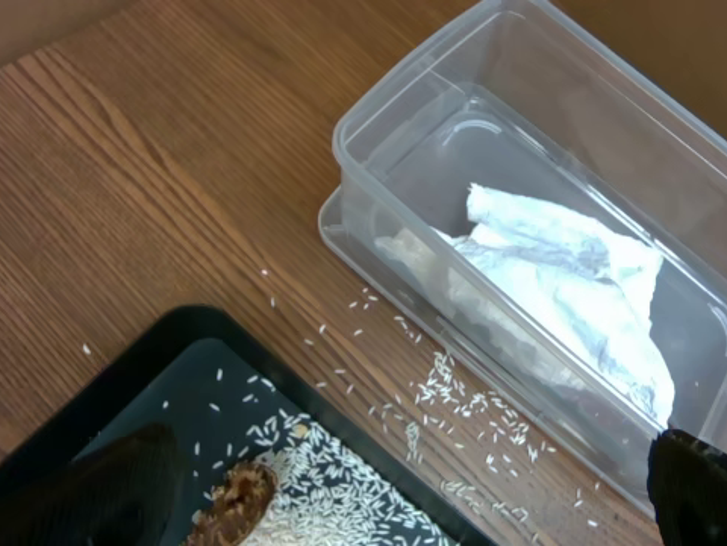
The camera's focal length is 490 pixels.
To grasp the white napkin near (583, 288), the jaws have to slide right.
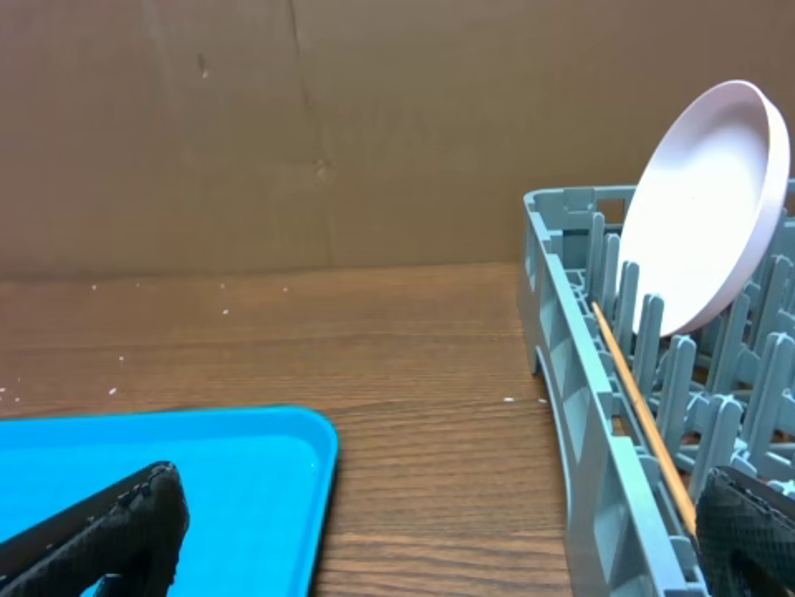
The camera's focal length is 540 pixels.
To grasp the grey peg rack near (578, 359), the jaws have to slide right.
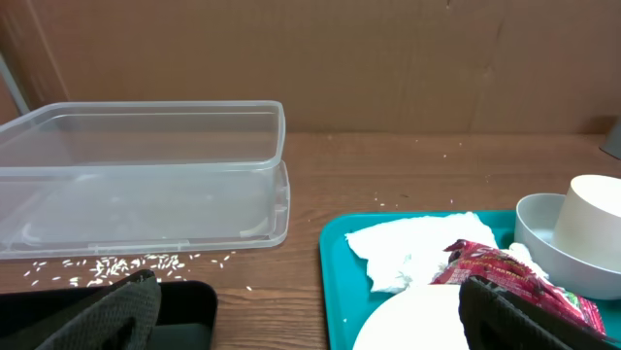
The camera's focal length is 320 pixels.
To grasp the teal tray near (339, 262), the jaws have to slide right.
